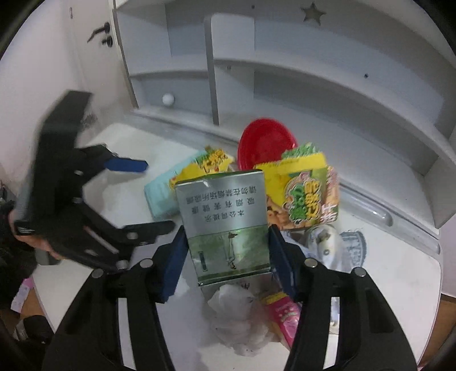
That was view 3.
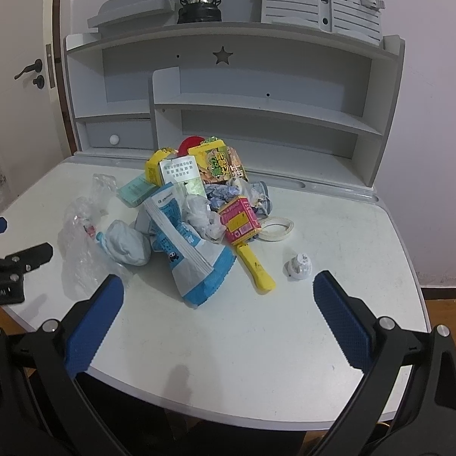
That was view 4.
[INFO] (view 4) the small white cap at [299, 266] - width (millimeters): 31
